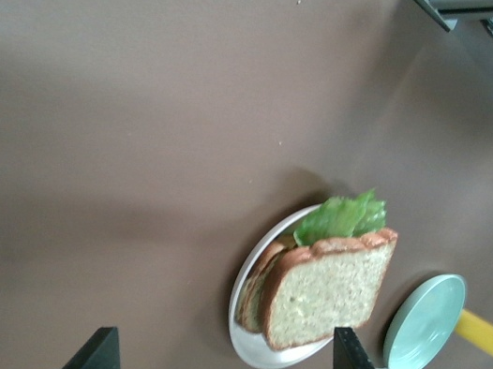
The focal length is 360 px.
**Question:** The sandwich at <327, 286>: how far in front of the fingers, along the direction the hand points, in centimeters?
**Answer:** 18.1

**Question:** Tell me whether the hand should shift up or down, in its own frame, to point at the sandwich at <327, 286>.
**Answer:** down

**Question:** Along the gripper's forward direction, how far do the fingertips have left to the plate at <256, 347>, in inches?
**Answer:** 8.5

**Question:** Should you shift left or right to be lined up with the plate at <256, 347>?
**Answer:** right

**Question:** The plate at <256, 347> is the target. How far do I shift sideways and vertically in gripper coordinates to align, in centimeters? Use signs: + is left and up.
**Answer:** (-1.6, -12.0)

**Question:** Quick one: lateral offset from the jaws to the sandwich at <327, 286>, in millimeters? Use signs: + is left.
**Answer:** -84

